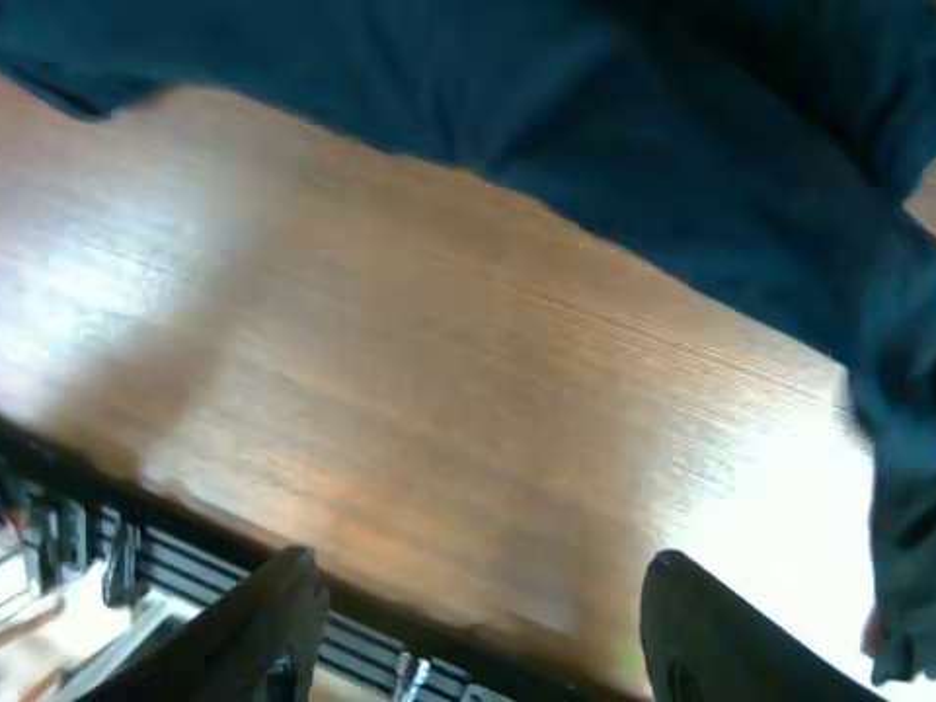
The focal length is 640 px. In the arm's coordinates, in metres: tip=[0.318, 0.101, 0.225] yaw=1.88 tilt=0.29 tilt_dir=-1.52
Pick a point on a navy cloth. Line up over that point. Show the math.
Navy cloth: at (726, 127)
Spot straight below the gripper: (617, 256)
Gap right in the image ≈ 0.041 m
Gap up in the image ≈ 0.062 m
Image right, in the arm's axes = (cos(yaw), sin(yaw)) = (cos(1.88), sin(1.88)) = (-0.304, 0.953)
Image up, in the arm's axes = (-sin(yaw), cos(yaw)) = (-0.953, -0.304)
Move = gap right · image right + gap up · image up = 0.041 · (-0.304, 0.953) + 0.062 · (-0.953, -0.304) = (-0.072, 0.020) m
New position = tip + move = (0.318, 0.101) + (-0.072, 0.020) = (0.246, 0.121) m
Distance to move = √((-0.072)² + 0.020²) = 0.075 m
Lined up before the move (within 0.02 m)? 0.075 ≥ 0.02, so no
